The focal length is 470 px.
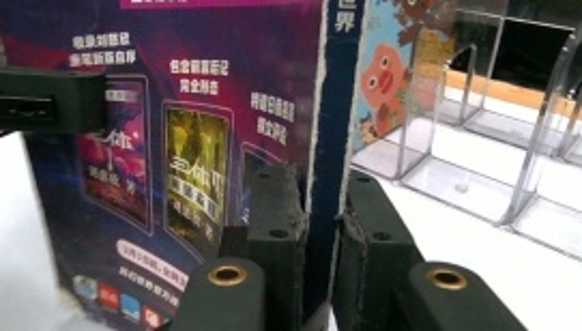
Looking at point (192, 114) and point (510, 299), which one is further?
point (510, 299)

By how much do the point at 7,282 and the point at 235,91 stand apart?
0.226 meters

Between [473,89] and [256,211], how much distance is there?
1.213 feet

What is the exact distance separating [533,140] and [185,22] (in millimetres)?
204

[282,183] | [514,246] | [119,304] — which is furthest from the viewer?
[514,246]

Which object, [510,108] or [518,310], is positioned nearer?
[518,310]

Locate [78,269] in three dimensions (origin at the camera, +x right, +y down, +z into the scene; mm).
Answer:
(-112, 55, 238)

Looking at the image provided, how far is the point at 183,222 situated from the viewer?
18.6 cm

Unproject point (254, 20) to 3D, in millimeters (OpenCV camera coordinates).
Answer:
(-10, -39, 127)

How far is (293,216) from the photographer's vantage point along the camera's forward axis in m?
0.085

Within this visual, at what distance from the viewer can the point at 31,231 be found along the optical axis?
0.314 m

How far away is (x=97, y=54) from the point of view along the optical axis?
0.183 m

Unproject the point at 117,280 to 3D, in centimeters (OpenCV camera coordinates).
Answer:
(-8.6, 5.7, 22.4)

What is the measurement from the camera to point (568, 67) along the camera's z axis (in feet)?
0.811

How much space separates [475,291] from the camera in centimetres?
7.0

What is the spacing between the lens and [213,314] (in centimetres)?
6.1

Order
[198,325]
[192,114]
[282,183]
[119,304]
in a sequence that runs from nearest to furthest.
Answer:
[198,325] → [282,183] → [192,114] → [119,304]

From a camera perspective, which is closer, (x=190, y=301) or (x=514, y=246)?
(x=190, y=301)

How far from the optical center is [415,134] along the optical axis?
337 mm

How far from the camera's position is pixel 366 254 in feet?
0.258

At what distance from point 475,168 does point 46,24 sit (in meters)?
0.297

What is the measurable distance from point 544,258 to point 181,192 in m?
0.221

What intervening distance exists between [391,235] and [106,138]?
15.1 cm
